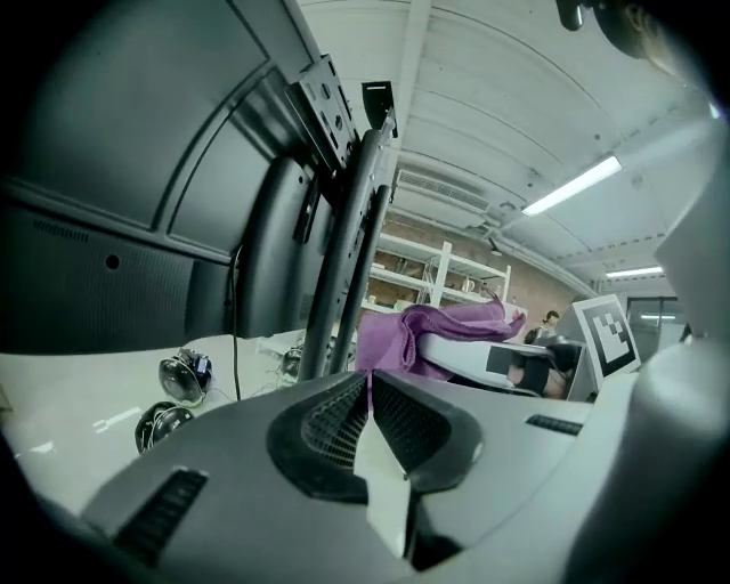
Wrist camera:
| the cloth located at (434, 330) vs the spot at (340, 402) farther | the cloth located at (434, 330) |
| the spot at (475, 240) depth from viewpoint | 272.1 cm |
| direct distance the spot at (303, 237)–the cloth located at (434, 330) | 30.4 cm |
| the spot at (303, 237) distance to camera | 33.0 cm |
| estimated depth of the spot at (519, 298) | 267.8 cm |
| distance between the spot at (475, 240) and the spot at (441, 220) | 74.8 cm |
